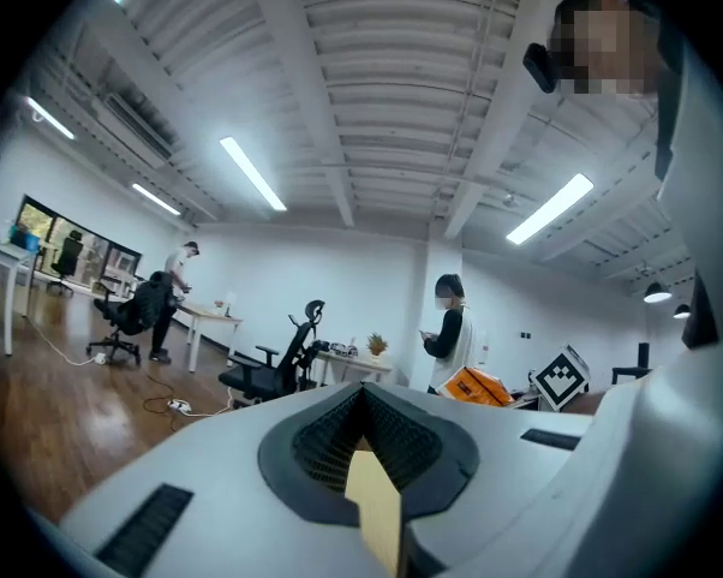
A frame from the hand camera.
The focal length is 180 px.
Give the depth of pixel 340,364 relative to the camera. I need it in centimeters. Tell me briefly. The z-distance from the camera to pixel 340,364 is 251.6cm.
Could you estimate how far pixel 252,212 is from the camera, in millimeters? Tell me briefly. The camera is separated from pixel 252,212 by 3241mm.
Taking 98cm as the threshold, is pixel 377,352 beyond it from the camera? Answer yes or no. Yes.
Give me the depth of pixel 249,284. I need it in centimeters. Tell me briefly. The range from the camera to pixel 249,284 is 295.4cm.
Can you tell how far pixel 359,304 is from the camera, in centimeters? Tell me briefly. The camera sees pixel 359,304 at a depth of 262.6cm.
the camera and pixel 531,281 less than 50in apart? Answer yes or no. No.
